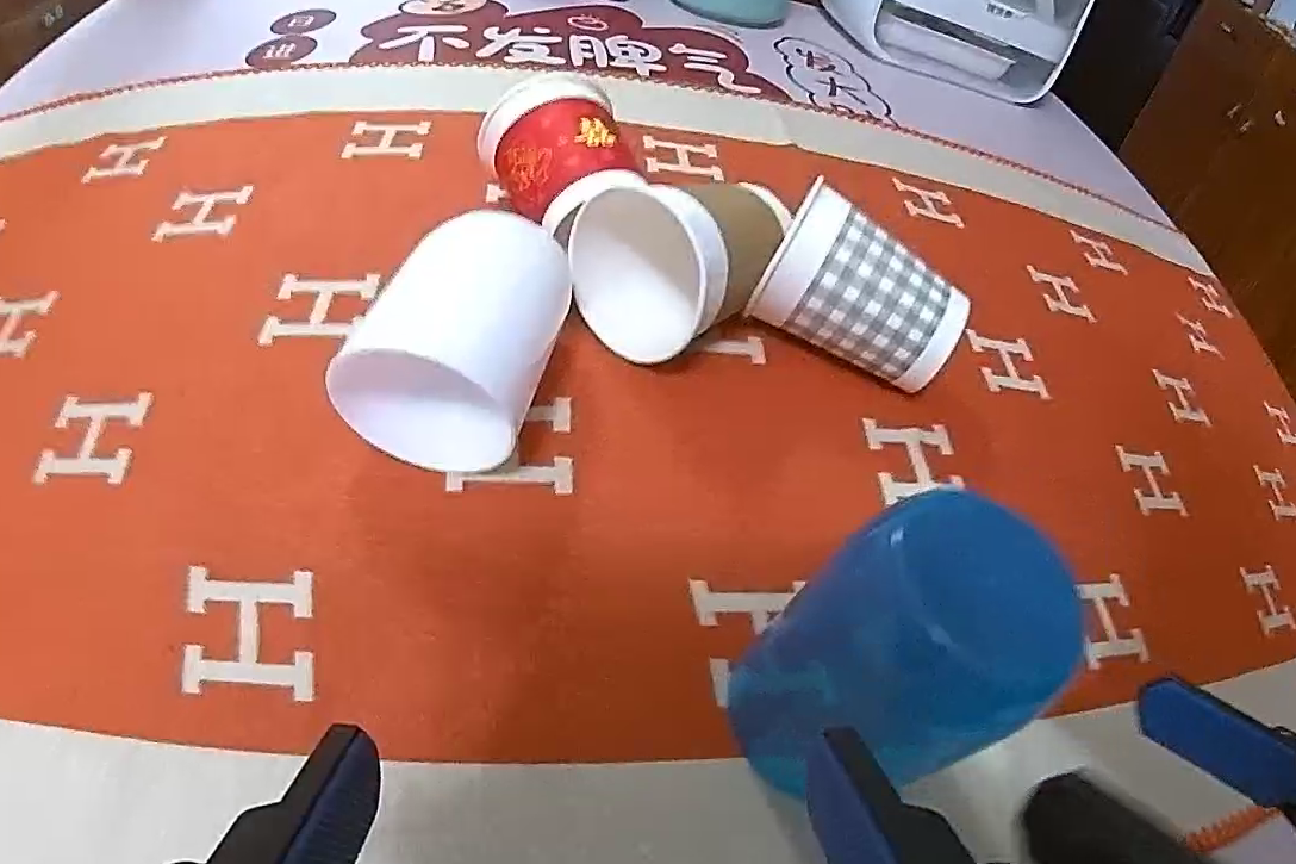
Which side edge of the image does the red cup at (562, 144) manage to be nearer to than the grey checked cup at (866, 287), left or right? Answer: left
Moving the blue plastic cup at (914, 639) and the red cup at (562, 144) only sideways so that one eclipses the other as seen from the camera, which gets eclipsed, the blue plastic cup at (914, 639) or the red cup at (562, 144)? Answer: the red cup
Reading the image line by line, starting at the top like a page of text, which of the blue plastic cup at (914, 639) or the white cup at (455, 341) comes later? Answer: the blue plastic cup
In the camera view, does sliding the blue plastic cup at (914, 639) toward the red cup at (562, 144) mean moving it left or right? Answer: left
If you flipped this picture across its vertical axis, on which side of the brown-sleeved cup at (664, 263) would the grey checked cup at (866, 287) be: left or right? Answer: left
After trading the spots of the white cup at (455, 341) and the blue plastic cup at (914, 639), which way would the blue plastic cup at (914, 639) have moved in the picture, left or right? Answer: left
